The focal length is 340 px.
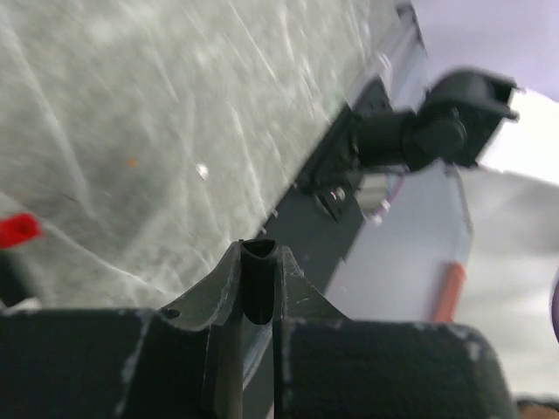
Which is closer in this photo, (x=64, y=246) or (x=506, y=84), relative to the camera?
(x=64, y=246)

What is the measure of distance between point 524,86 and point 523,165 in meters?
0.344

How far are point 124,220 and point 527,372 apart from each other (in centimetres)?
153.1

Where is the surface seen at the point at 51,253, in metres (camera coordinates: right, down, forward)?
(-0.119, 0.022, 0.178)

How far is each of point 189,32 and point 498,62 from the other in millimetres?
514

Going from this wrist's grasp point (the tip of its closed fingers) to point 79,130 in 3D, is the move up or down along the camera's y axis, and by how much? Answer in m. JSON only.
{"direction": "up", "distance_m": 0.062}

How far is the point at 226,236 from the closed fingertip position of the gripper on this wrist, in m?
0.121

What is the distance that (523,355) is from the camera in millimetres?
1167

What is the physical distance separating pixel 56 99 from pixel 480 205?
918 millimetres

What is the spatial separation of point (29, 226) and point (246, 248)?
3.59 inches

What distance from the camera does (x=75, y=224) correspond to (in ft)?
0.609

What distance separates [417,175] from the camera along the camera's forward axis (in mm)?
562

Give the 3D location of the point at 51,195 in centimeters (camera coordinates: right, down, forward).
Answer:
(-11.9, -0.9, 17.7)

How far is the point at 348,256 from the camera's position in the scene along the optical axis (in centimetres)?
39.4

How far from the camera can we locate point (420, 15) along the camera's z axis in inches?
21.08

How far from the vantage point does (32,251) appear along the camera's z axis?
0.561ft

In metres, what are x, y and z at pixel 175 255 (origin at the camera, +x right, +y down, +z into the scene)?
(-0.070, 0.030, 0.232)

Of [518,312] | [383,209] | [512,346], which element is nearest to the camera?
[383,209]

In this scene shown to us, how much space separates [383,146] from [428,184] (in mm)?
294

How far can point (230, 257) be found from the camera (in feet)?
0.395

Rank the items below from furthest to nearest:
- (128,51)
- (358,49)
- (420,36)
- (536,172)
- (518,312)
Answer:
1. (518,312)
2. (420,36)
3. (358,49)
4. (536,172)
5. (128,51)

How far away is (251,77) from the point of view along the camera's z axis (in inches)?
11.07

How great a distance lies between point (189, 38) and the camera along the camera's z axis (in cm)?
23.7

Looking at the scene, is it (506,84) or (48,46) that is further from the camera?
(506,84)

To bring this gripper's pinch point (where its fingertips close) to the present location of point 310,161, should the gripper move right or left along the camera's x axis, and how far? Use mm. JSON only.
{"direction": "right", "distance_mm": 38}

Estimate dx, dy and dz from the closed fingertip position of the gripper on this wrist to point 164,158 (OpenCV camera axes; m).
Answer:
(-0.069, -0.053, 0.075)

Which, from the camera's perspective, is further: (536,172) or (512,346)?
(512,346)
